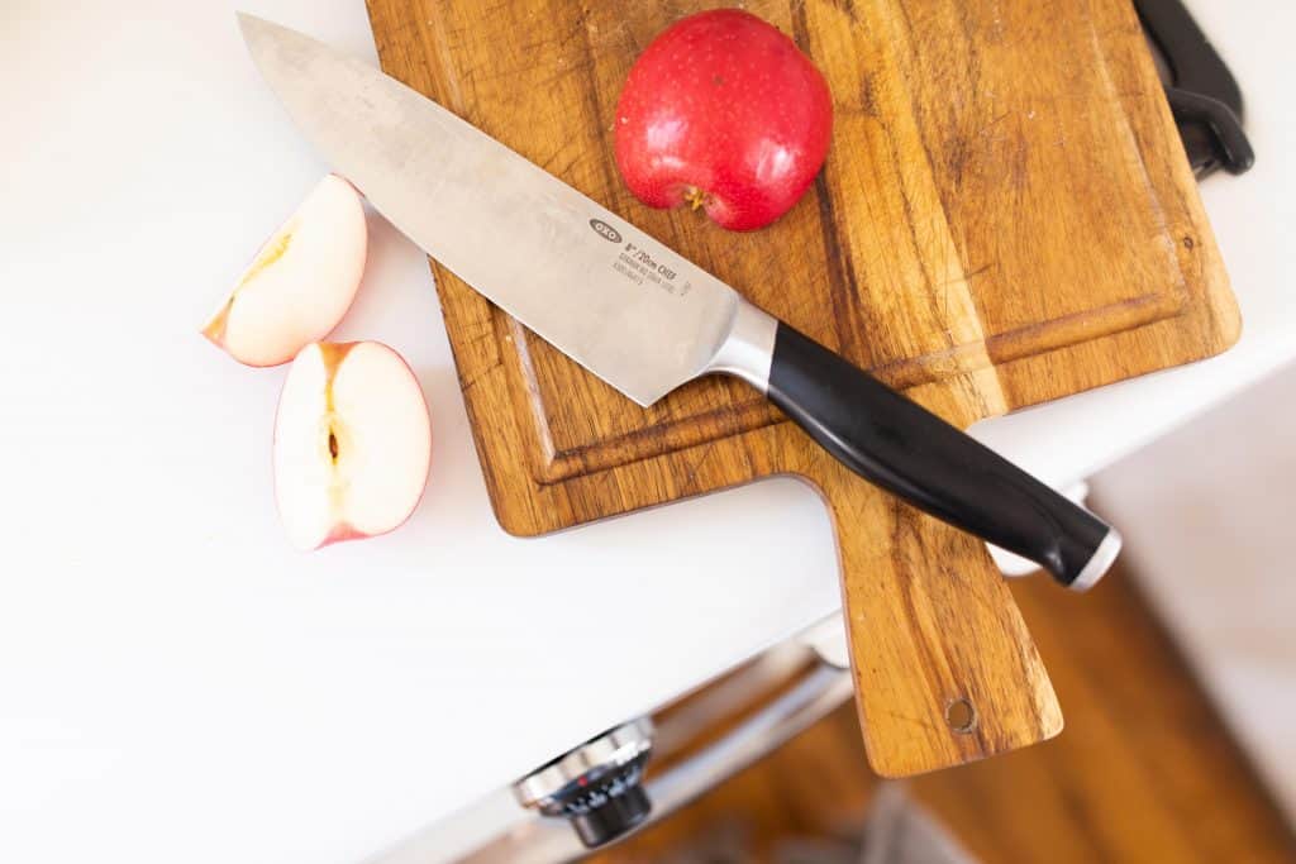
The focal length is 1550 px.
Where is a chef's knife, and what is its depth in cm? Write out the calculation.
Pixel: (648, 300)
Opposite edges: (239, 20), (1101, 572)
Span in the image = sqrt((1101 - 239)^2 + (572 - 20)^2) = 1024 px
Actual span ≈ 34.0 cm
Distance = focal length * actual span / span in the image = 1550 * 34.0 / 1024 = 51.5 cm
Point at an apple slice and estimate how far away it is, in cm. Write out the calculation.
Pixel: (349, 443)
Opposite edges: (334, 542), (363, 342)
Span in the image = sqrt((363 - 334)^2 + (542 - 342)^2) = 202 px
Actual span ≈ 6.7 cm
Distance = focal length * actual span / span in the image = 1550 * 6.7 / 202 = 51.4 cm
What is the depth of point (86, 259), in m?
0.541
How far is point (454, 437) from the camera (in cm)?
53.9
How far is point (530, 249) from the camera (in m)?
0.518
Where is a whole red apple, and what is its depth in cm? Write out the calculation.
Pixel: (722, 120)
Opposite edges: (622, 98), (825, 142)
Span in the image = sqrt((825 - 622)^2 + (142 - 98)^2) = 208 px
Actual span ≈ 6.8 cm
Distance = focal length * actual span / span in the image = 1550 * 6.8 / 208 = 50.7 cm
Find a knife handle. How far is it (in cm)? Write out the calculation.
Pixel: (928, 459)
Opposite edges: (742, 319), (1108, 568)
Span in the image = sqrt((1108 - 742)^2 + (568 - 319)^2) = 443 px
Actual span ≈ 14.3 cm
Distance = focal length * actual span / span in the image = 1550 * 14.3 / 443 = 50.0 cm
